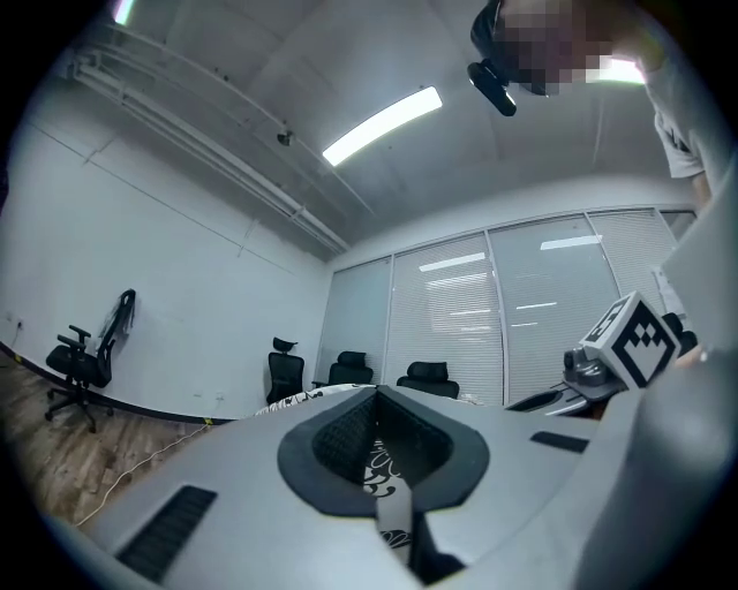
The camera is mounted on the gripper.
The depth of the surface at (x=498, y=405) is 97 cm.
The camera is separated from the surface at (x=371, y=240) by 240 cm.
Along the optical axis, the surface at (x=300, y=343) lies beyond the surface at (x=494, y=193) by 75 cm.
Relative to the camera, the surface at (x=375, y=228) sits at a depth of 245 cm.
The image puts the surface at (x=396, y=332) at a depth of 171 cm.
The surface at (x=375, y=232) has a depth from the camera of 242 cm.
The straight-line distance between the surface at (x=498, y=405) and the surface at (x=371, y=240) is 233 cm.
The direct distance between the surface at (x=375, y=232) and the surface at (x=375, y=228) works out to 7 cm.
